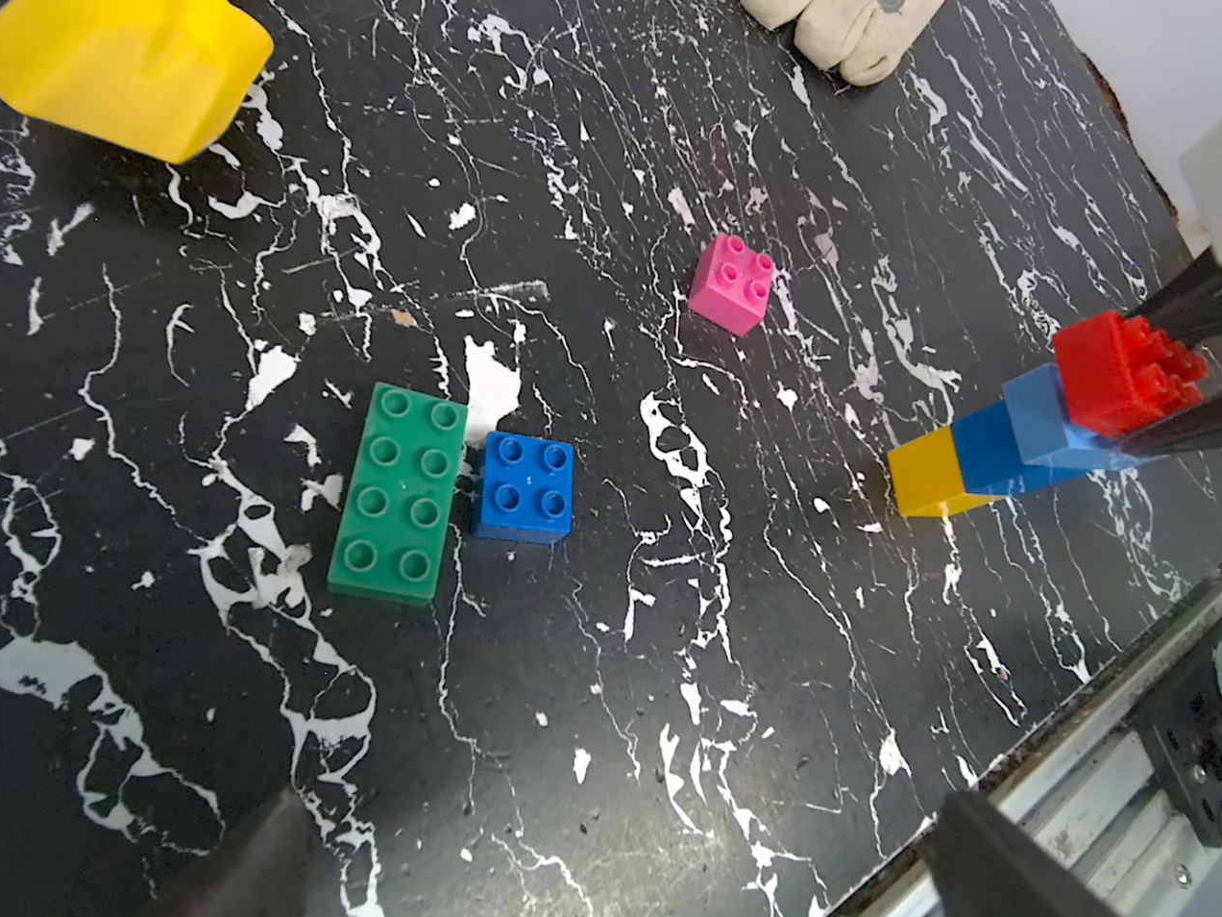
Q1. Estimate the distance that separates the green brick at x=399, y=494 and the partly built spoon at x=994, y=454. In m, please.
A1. 0.231m.

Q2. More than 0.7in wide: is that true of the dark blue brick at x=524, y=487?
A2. Yes.

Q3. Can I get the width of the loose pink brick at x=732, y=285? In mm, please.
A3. 36mm.

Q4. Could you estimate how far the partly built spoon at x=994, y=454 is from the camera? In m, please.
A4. 0.262m.

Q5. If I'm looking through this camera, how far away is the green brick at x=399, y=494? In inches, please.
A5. 8.0in.

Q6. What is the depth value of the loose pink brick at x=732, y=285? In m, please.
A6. 0.288m.

